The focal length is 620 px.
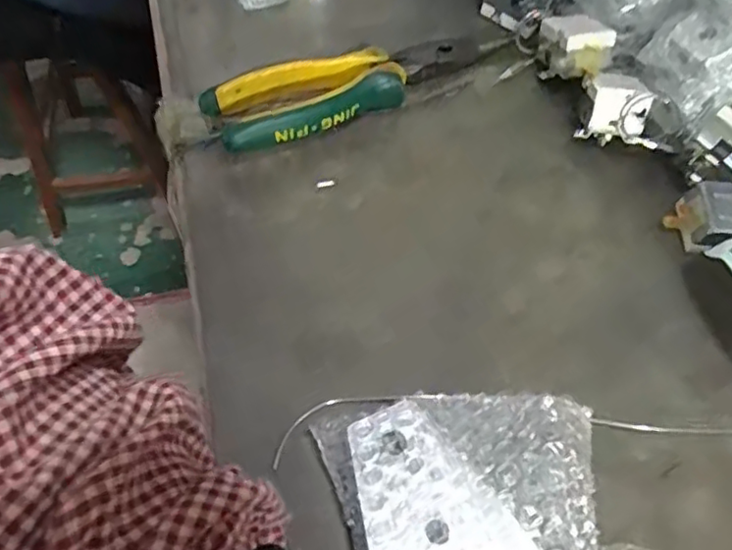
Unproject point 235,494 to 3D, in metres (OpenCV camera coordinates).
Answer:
(-0.032, 0.053, 0.148)

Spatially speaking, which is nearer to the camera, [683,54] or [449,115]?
[683,54]

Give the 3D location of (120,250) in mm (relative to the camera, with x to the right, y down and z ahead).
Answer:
(-487, -48, 1222)

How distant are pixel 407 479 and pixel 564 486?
5.6 cm

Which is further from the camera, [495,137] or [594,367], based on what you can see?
[495,137]

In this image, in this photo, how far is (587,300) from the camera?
304 millimetres

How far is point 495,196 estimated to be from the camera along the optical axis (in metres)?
0.337

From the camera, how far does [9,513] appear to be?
0.414ft

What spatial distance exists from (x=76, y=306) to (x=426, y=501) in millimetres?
136

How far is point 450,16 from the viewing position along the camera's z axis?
0.505 metres

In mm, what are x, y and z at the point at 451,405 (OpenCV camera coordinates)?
(34, 51, 244)

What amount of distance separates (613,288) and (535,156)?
0.090 metres

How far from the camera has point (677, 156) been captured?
0.338m

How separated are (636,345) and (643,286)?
0.108 ft

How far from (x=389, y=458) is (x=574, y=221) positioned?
0.170m

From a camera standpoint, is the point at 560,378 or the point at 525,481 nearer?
the point at 525,481

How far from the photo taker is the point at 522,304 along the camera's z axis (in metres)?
0.302

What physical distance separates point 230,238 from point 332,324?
74 millimetres

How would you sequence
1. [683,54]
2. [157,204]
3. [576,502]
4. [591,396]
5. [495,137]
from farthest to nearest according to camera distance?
1. [157,204]
2. [495,137]
3. [683,54]
4. [591,396]
5. [576,502]

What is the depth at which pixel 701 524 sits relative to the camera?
24.9cm

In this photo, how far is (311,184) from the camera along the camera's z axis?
0.327 m

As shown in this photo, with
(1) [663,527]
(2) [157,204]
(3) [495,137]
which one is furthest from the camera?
(2) [157,204]

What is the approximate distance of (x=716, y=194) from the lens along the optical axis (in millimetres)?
303
